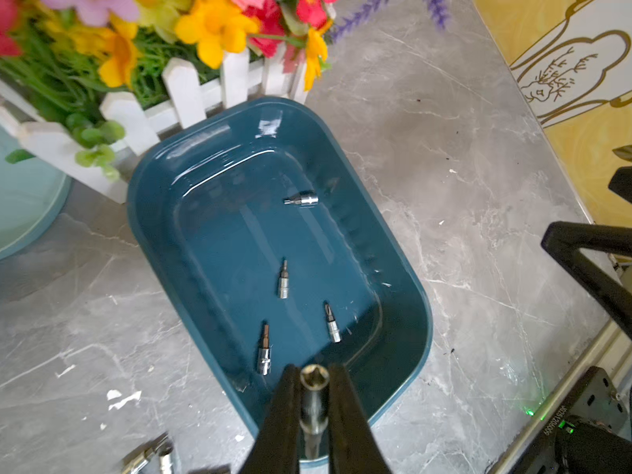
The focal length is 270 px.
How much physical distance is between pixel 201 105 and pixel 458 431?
1.266ft

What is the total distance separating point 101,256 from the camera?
0.725 feet

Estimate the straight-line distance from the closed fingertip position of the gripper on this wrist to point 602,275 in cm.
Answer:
14.7

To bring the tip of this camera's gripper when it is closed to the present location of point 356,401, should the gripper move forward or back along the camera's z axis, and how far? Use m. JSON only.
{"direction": "back", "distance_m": 0.019}

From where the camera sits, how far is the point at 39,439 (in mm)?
196

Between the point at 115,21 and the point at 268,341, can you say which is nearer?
the point at 115,21

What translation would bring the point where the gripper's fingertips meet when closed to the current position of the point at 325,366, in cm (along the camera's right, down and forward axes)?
(1.1, 6.9, 16.3)

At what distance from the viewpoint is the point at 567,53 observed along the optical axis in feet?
1.310

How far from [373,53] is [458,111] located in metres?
0.138

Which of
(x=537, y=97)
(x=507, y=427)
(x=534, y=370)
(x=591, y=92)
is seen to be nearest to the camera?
(x=507, y=427)

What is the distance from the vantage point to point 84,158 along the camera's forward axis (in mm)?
117

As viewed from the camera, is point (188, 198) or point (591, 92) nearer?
point (188, 198)

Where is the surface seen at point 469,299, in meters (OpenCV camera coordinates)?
(0.184, 0.070, 0.325)

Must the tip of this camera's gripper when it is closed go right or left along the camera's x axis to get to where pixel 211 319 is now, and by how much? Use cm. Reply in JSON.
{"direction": "left", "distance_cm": 8.6}

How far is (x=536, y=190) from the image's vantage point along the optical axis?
38.2cm

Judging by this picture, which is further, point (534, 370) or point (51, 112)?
point (534, 370)

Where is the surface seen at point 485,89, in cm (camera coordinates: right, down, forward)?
(24.3, -20.0, 38.1)

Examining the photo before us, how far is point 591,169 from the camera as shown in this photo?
440mm

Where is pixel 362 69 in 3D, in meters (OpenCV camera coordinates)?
(0.057, -0.196, 0.326)

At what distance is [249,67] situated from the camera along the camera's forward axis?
0.186 metres

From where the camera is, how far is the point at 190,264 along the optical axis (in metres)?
0.234

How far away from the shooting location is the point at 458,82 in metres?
0.368

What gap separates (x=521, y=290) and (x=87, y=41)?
1.501 feet

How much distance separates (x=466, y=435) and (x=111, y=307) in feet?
1.233

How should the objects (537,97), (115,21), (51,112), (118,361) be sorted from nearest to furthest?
1. (115,21)
2. (51,112)
3. (118,361)
4. (537,97)

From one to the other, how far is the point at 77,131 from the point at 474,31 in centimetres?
50.1

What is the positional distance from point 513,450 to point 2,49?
1.653ft
